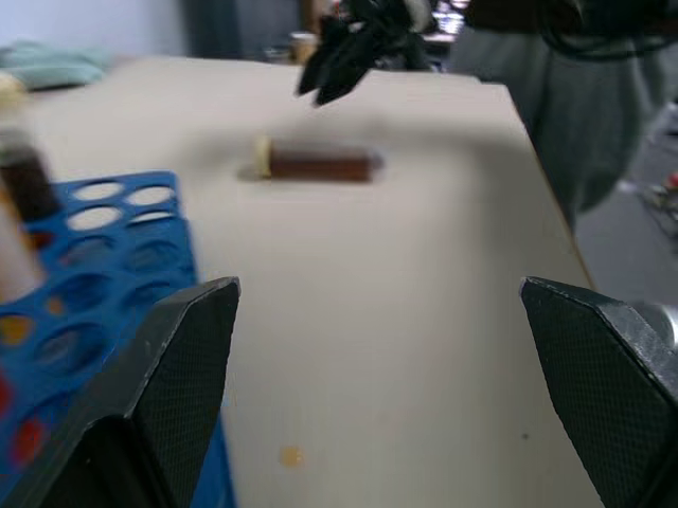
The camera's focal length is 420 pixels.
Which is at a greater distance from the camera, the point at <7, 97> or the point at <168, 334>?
point at <7, 97>
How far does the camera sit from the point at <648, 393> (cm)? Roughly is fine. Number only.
6
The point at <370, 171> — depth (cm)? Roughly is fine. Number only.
36
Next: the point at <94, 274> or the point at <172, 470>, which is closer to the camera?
point at <172, 470>
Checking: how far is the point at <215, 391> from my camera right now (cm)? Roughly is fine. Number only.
8
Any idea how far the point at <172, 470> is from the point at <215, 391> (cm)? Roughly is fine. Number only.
2
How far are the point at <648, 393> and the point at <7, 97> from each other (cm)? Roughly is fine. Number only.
26
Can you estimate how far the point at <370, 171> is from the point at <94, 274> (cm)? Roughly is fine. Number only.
24
